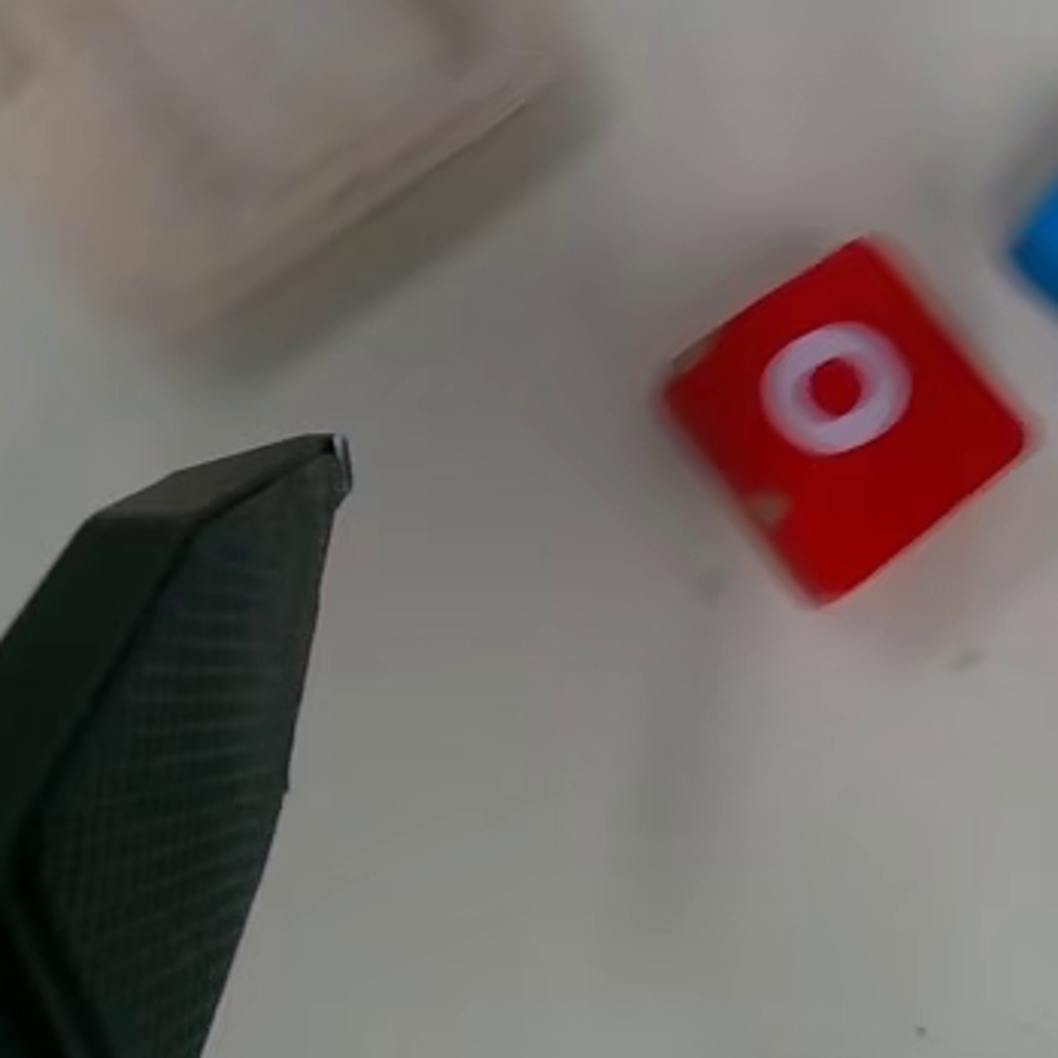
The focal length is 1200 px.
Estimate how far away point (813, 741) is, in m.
0.142
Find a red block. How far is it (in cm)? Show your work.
Pixel: (844, 416)
Endpoints: (757, 304), (929, 527)
Span in the image = sqrt((929 - 757)^2 + (527 - 304)^2) = 282 px
True span: about 3.4 cm
Distance from the camera = focal length * true span / span in the image = 1200 * 3.4 / 282 = 14.5 cm
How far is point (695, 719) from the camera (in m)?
0.141
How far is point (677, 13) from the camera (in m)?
0.170
